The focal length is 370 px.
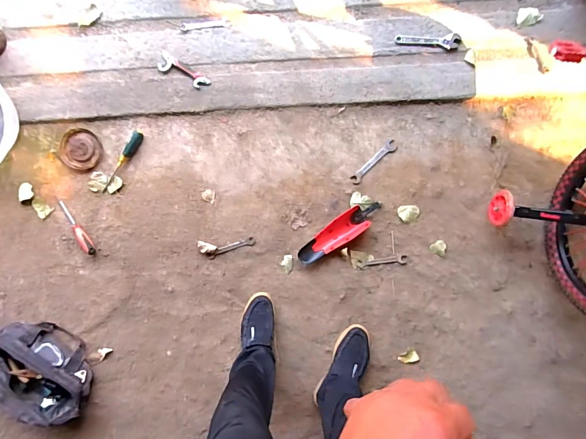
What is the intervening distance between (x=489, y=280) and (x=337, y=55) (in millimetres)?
831

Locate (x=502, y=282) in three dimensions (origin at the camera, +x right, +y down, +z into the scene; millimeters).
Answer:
(641, 194, 1120)

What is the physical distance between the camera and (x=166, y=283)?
114.6 cm

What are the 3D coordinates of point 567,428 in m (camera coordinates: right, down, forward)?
(0.819, 0.626, 1.093)

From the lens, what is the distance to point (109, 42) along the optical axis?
1.111 meters

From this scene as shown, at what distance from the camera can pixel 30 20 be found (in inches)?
42.96

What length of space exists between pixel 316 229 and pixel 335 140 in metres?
0.280

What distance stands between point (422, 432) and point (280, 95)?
1.006 meters

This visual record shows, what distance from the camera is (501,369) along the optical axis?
3.629ft

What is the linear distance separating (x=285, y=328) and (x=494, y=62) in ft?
3.349

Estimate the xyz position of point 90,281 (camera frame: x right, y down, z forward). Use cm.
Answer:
(-63.6, 19.6, 115.1)

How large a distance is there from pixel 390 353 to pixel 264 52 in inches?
39.01

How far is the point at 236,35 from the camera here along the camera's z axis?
3.649 feet

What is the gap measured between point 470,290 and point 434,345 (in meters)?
0.201

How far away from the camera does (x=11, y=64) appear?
44.01 inches

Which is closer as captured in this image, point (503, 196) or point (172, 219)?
point (503, 196)

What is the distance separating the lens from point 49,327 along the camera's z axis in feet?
3.759

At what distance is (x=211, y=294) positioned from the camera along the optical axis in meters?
1.147

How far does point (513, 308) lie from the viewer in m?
1.103
